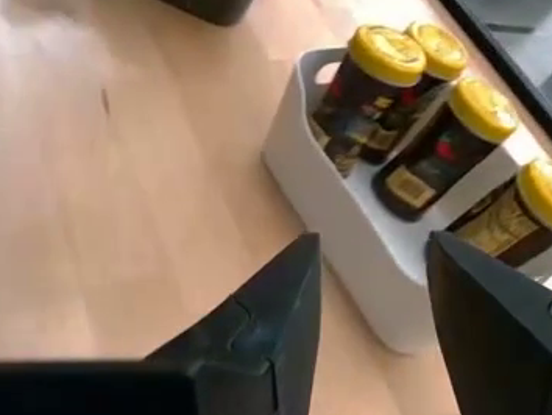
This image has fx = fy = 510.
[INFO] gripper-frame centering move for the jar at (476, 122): Right: 77 millimeters / down: 28 millimeters
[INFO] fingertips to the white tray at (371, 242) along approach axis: 163 millimeters
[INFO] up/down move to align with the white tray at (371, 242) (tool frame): Down: 87 millimeters
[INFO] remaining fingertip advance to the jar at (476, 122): 208 millimeters
